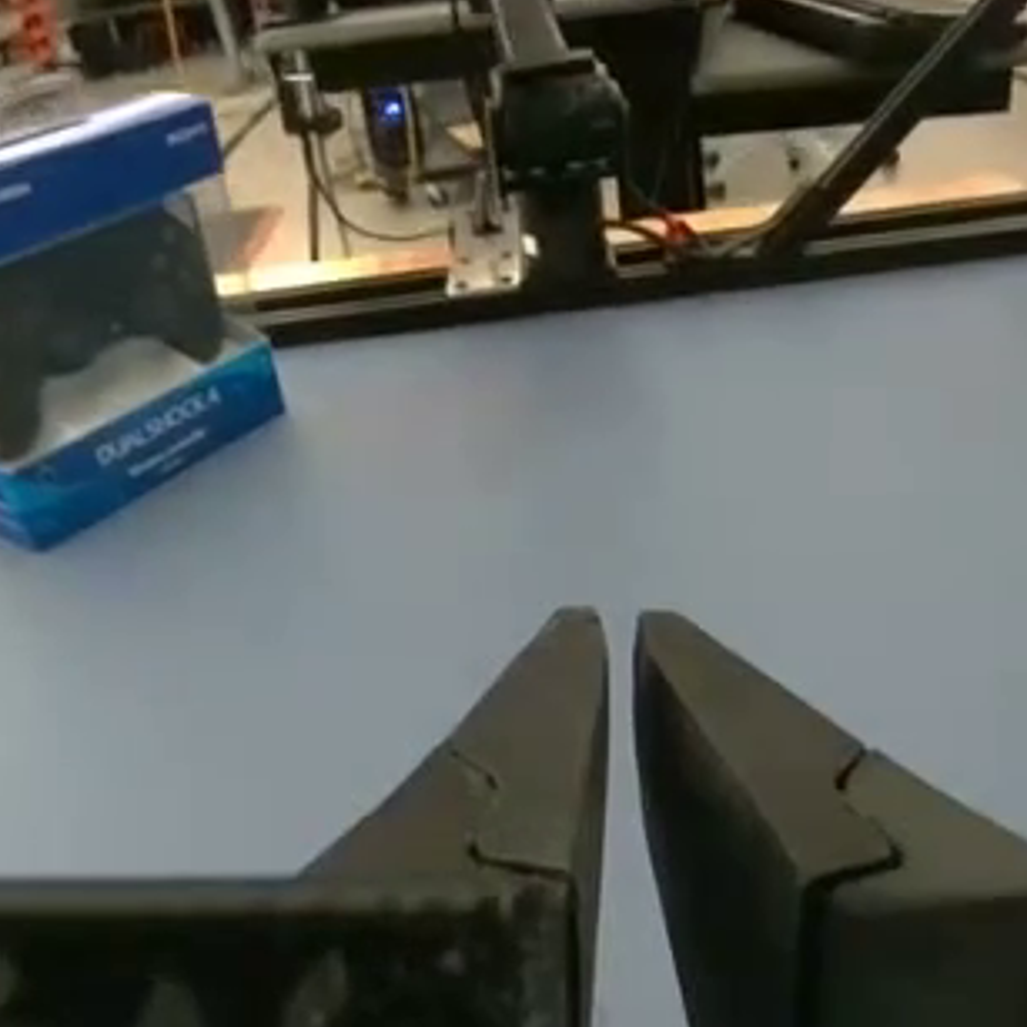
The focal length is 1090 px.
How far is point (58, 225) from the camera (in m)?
0.55
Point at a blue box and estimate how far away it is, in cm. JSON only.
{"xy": [91, 369], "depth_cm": 60.3}
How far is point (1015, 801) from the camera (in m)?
0.37
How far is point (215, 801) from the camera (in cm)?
43.0
